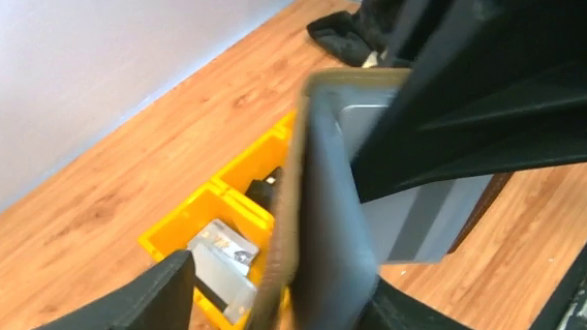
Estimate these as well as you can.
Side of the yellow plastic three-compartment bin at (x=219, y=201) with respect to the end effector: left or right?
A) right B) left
B) left
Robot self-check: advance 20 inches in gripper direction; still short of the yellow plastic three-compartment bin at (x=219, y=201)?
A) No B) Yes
A) No
